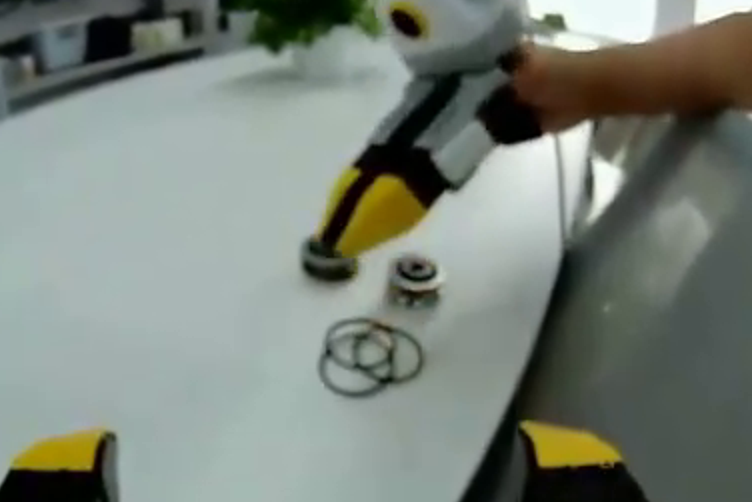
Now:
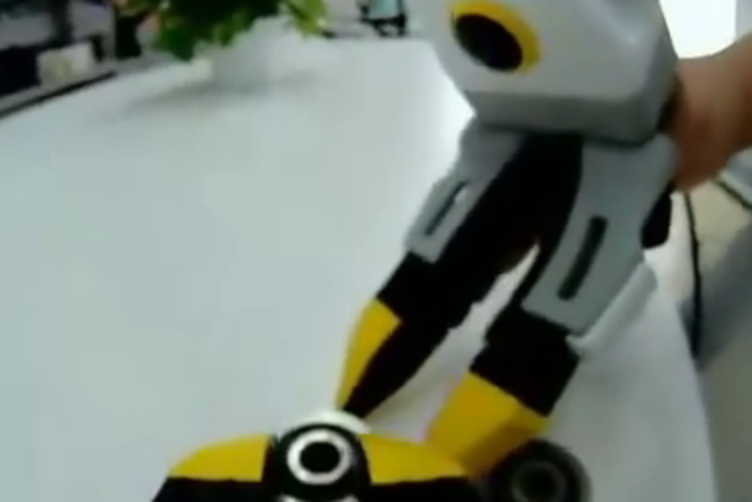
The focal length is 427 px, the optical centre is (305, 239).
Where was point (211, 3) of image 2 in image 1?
[297, 11]
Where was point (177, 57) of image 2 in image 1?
[266, 49]
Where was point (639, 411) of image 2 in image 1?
[503, 275]
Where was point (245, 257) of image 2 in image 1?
[308, 183]
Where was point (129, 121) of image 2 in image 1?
[229, 96]
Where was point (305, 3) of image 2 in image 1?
[372, 16]
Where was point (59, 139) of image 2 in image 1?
[173, 104]
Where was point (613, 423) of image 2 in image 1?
[483, 275]
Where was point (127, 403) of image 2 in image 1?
[240, 235]
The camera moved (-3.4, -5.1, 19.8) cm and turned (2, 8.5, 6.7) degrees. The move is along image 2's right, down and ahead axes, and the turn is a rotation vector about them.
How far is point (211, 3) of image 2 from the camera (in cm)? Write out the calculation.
In image 1: (297, 11)
Lens distortion: too large to triangulate
Depth by eye: about 61.1 cm
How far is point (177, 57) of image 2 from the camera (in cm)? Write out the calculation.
In image 1: (266, 49)
Lens distortion: too large to triangulate
Depth by eye: about 68.6 cm
